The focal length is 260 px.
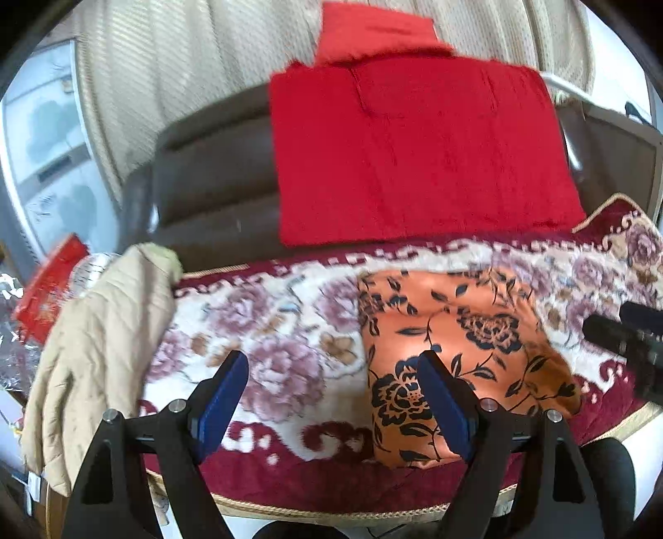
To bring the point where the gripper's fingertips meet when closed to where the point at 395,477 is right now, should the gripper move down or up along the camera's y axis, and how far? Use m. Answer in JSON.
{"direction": "down", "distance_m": 0.160}

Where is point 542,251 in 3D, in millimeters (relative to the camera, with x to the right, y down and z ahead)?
(452, -74, 402)

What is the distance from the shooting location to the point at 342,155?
0.54 metres

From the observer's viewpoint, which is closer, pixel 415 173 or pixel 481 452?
pixel 481 452

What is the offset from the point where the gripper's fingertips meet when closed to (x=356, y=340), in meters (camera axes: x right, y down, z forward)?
(0.034, 0.039, 0.210)

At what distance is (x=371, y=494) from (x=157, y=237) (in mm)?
817

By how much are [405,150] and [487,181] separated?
0.21m

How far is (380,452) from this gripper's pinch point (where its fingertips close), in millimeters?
133

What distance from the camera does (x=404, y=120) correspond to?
1.651ft

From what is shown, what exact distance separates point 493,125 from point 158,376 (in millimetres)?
921

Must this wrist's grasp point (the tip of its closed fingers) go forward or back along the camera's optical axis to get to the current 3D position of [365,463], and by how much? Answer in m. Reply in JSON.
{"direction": "forward", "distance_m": 0.085}

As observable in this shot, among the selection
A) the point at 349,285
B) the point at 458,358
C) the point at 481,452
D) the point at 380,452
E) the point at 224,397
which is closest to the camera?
the point at 481,452

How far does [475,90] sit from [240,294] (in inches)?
30.77

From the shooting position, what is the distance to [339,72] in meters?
0.50

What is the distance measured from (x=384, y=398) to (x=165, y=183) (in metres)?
0.84

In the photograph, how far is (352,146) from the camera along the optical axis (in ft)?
1.74

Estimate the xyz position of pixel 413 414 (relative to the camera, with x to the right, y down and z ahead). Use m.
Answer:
(0.072, 0.111, 0.193)

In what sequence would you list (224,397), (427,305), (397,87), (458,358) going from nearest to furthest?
(224,397)
(458,358)
(427,305)
(397,87)

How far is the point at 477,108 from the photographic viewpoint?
455 millimetres

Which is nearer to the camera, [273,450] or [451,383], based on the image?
[451,383]

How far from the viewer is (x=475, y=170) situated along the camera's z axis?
1.604ft

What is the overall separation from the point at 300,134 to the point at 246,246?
0.30m

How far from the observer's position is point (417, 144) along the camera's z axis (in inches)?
20.02

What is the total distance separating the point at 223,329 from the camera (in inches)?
16.36

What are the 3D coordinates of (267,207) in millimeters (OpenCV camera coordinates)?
(-150, -185, 569)

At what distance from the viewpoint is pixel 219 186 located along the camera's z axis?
1.995ft
